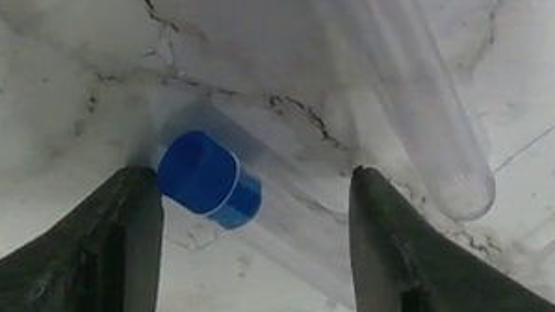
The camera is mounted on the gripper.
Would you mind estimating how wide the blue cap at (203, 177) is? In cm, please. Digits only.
1.3
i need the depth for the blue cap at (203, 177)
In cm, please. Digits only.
14.3
